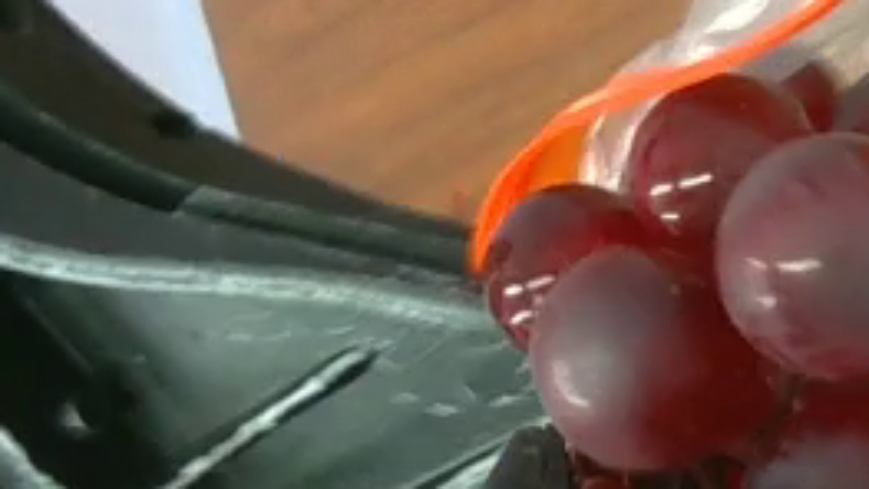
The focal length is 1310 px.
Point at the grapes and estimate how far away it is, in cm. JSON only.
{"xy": [860, 302], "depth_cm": 11.2}
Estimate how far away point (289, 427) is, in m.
0.180
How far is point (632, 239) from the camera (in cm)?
13.5
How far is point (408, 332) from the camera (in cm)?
16.5
